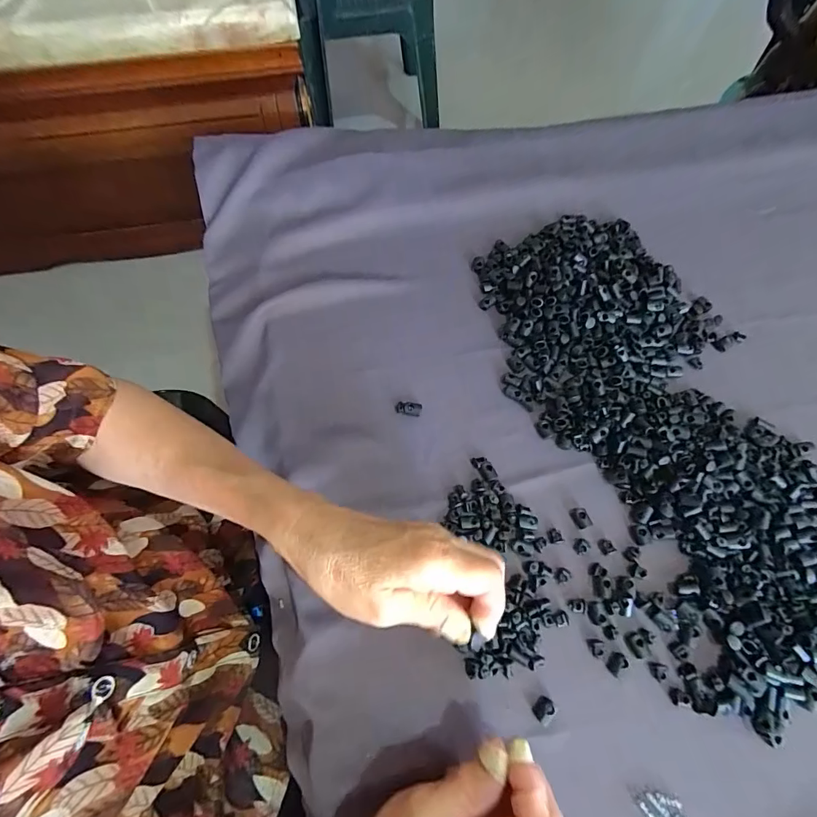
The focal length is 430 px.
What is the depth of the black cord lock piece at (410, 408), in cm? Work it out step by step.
Opposite edges: (394, 406), (422, 411)
Actual size ≈ 2.3 cm
Apparent size = √((422 − 394)² + (411 − 406)²) = 28 px
Depth = focal length × actual size / apparent size = 430 × 2.3 / 28 = 35.3 cm
